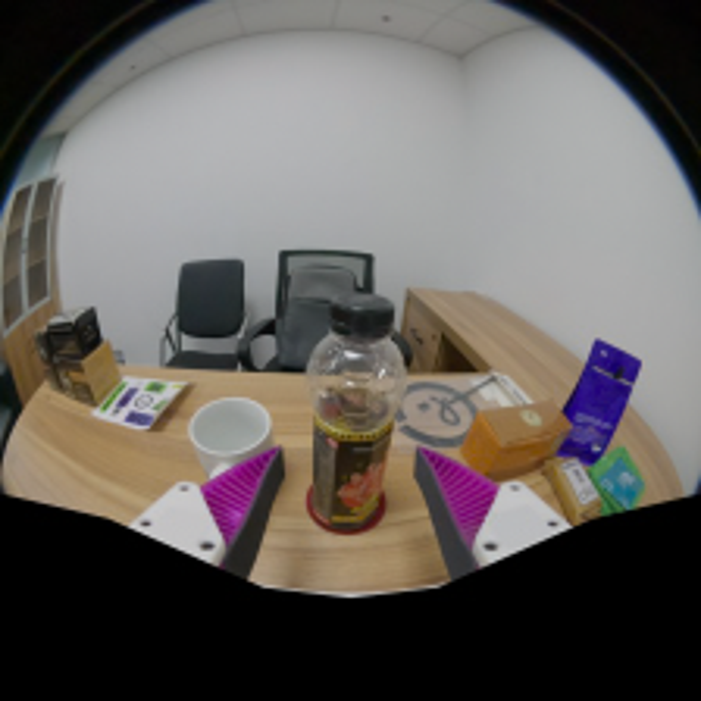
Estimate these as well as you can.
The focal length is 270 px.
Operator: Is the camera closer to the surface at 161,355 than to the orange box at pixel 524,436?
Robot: no
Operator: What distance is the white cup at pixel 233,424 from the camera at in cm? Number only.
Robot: 29.0
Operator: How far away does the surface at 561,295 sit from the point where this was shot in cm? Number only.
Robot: 81.1
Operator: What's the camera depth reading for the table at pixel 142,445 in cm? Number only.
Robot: 28.7
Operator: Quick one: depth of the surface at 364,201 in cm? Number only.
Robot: 135.8
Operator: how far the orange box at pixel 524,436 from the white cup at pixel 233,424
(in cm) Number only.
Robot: 34.9
